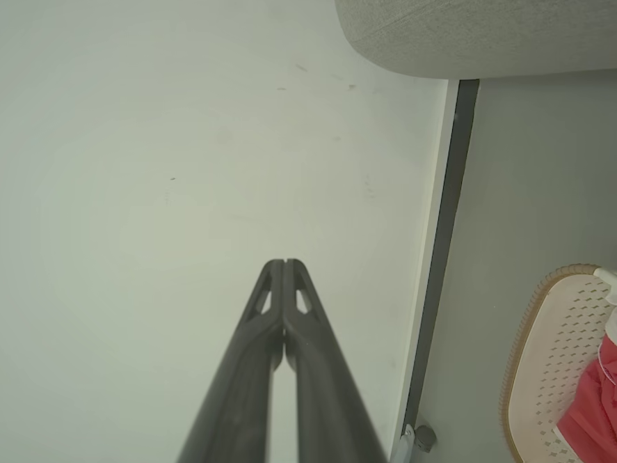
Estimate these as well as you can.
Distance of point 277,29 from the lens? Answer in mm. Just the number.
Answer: 565
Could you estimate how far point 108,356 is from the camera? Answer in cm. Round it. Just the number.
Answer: 73
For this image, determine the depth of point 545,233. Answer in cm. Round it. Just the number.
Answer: 53
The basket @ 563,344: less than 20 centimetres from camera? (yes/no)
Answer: no
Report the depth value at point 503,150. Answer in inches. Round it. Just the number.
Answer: 24
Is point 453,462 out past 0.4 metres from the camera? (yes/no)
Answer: yes
